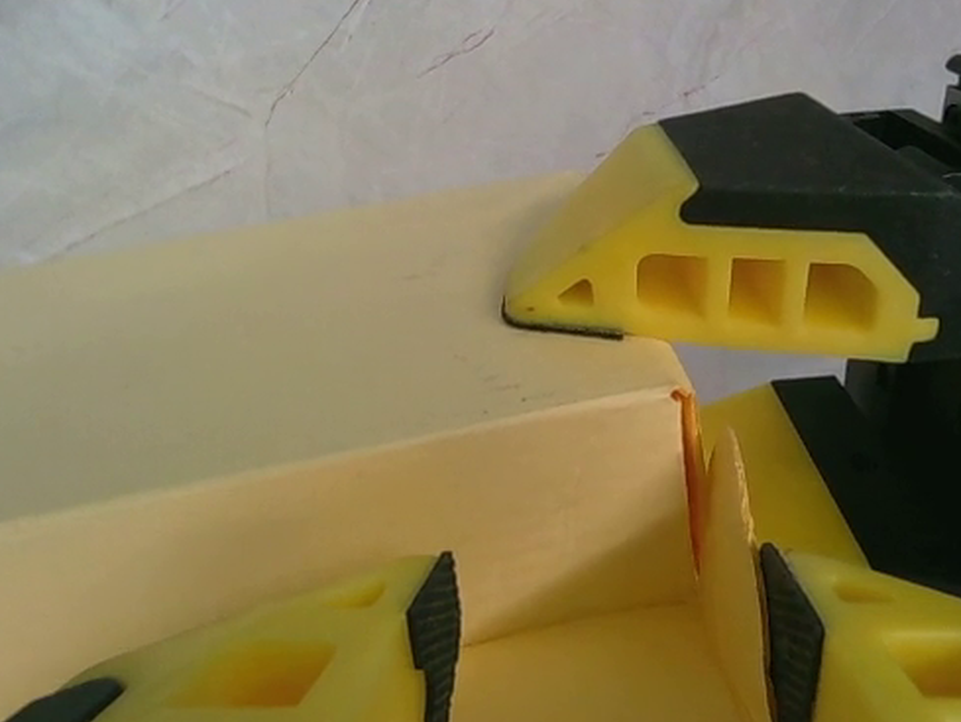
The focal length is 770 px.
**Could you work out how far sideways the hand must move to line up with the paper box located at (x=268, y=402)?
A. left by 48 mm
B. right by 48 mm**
A

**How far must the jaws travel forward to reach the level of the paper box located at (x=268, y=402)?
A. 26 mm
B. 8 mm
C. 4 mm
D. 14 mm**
A

